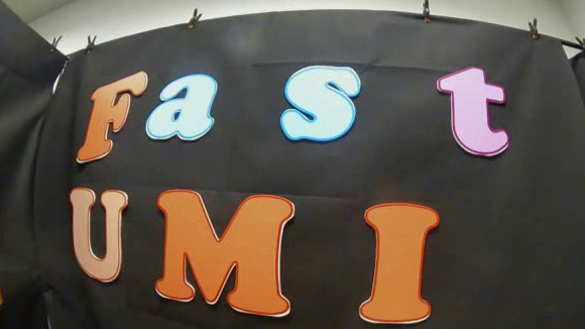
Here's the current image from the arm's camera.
Q: How far from the camera would you say point column 317, row 261 is in cm?
A: 70.6cm
Q: How far from the camera would you say point column 406, row 70 is in cm?
A: 87.5cm
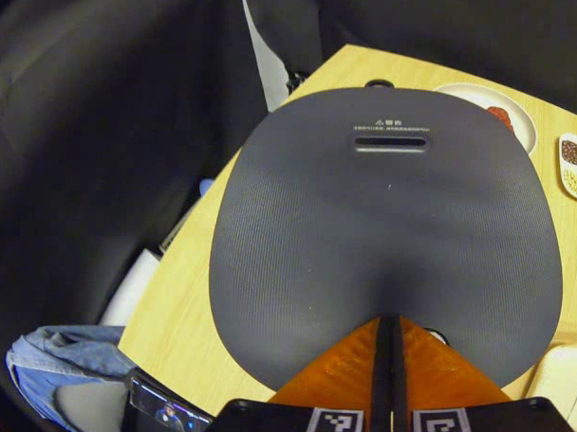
Q: How far from the camera would you say the rice cooker @ column 384, row 226 is in cm?
A: 17.0cm
Q: How far from the camera would you say point column 463, row 73 is in cm?
A: 48.7cm
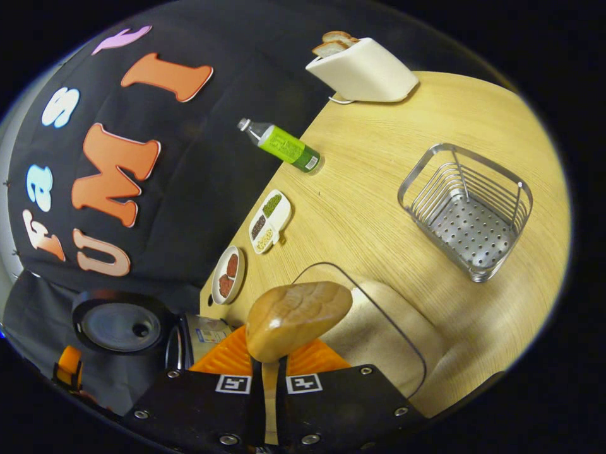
Q: How far from the camera would you say the table @ column 379, row 190 is in cm?
A: 31.2cm
Q: How far from the camera would you say point column 426, row 205 is in cm?
A: 22.8cm
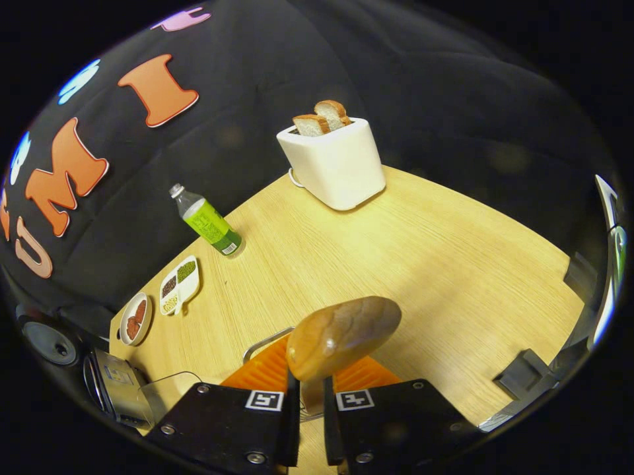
Q: How far from the camera would you say the white divided dish @ column 183, row 287 is in cm?
A: 42.8cm
Q: How far from the camera would you say the green-labelled bottle @ column 207, row 221 is in cm?
A: 37.6cm
